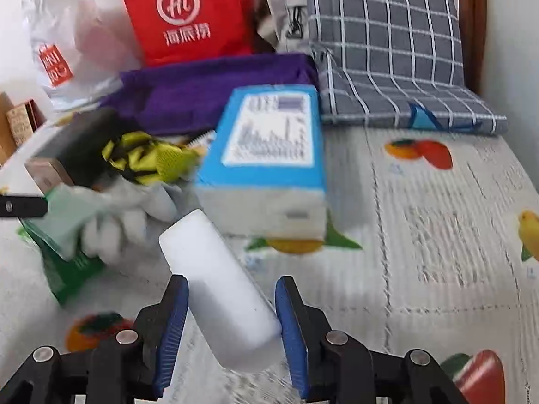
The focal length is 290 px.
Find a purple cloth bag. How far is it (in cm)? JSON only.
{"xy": [175, 98], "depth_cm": 44.9}
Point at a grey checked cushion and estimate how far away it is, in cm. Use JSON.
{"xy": [383, 27], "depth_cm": 32.3}
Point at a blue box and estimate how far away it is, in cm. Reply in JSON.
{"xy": [260, 183], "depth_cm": 18.2}
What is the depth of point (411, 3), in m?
0.29
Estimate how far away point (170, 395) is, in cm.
14.9
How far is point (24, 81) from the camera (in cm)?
71.1
